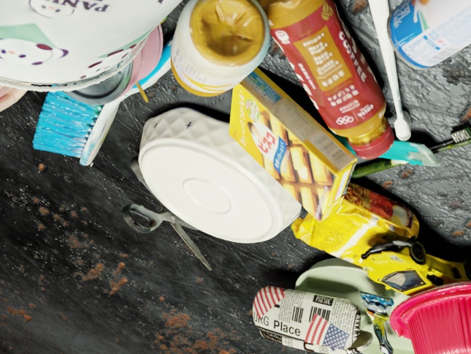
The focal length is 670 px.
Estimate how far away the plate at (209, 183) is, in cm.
77.6
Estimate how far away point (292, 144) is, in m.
0.629
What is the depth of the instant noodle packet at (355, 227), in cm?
73.4
